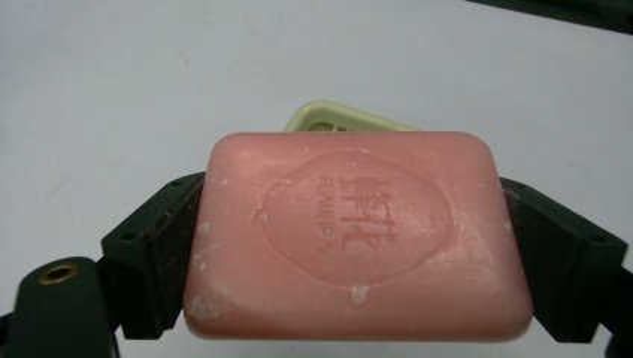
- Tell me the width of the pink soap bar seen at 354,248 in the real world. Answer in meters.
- 0.049 meters
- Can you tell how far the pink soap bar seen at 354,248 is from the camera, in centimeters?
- 7.1 centimeters
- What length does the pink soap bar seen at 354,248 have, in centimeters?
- 7.3 centimeters
